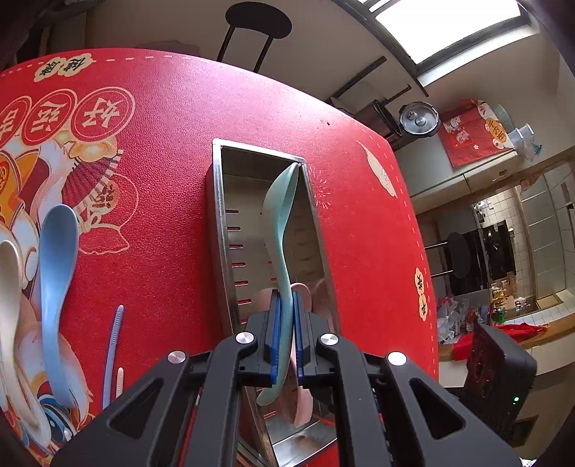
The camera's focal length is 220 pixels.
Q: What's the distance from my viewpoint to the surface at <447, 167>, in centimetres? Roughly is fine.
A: 123
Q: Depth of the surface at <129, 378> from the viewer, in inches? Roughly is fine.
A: 4
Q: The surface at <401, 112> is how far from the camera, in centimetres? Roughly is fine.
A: 111
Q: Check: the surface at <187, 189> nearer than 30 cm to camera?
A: Yes.
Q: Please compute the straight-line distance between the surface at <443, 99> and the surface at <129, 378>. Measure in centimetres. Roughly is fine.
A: 200
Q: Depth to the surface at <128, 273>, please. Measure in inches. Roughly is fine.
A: 5
